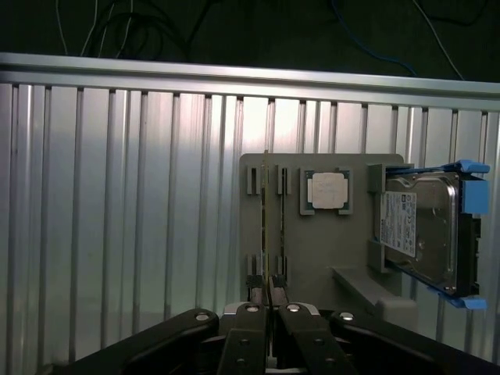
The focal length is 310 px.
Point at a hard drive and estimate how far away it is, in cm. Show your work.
Location: (430, 237)
Edges: (430, 172), (430, 284)
Apparent size = 284 - 172 = 112 px
True size ≈ 10.0 cm
Distance = focal length * true size / apparent size = 310 * 10.0 / 112 = 27.7 cm
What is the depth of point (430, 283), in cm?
27.5
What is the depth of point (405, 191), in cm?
30.7
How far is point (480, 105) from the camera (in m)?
0.40
